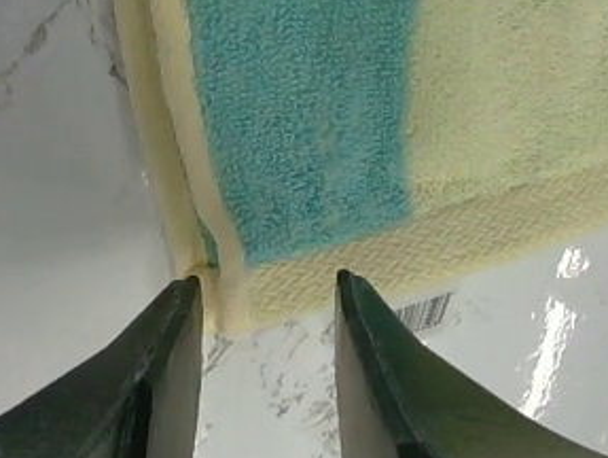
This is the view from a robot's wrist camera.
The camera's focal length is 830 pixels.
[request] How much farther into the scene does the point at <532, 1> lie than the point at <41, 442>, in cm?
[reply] I'd say 8.5 centimetres.
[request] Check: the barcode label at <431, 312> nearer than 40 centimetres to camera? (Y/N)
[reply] Y
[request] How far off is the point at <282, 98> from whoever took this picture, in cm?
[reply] Close to 15.4 centimetres.
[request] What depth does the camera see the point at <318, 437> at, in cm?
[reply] Close to 21.5 centimetres.
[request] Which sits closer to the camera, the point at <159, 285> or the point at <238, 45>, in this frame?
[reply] That would be the point at <238, 45>.
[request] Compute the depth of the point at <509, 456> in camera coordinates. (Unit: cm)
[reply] I'd estimate 7.6 centimetres.
